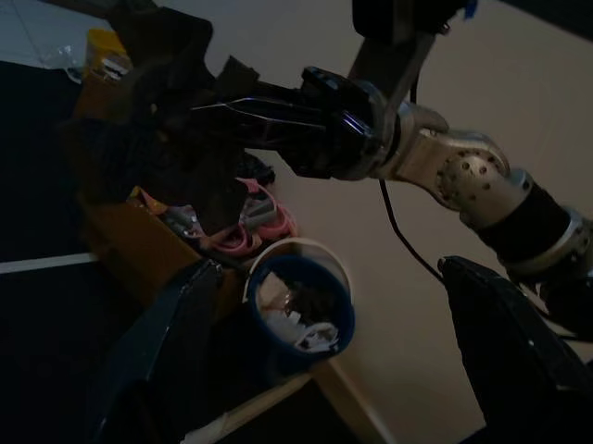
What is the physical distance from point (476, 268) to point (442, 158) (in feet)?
0.67

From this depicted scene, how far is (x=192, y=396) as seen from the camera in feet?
0.26

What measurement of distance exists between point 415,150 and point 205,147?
0.524 ft

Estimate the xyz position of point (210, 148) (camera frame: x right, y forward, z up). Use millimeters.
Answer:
(-47, 198, 38)

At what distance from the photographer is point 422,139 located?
0.903 ft

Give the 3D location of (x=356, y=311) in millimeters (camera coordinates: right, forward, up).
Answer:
(147, 1003, -242)

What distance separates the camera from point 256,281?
0.92 m

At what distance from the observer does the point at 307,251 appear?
1.04 m

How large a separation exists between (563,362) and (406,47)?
0.21 m

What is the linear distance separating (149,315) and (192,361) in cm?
1.4

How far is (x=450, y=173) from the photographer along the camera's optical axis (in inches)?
11.28

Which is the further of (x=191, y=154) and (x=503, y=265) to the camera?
(x=503, y=265)

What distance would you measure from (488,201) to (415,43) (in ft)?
0.42

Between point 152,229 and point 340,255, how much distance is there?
479 mm

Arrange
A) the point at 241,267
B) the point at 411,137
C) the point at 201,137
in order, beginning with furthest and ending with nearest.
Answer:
1. the point at 241,267
2. the point at 411,137
3. the point at 201,137

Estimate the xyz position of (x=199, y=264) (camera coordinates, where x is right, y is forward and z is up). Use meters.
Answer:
(-0.027, 0.101, -0.012)

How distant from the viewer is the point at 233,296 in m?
0.93

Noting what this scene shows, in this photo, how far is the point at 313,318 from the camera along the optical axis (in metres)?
0.97

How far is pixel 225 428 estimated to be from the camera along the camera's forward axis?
879 mm

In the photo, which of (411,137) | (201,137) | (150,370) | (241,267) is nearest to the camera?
(150,370)

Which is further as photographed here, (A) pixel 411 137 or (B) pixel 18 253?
(B) pixel 18 253

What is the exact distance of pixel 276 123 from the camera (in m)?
0.20
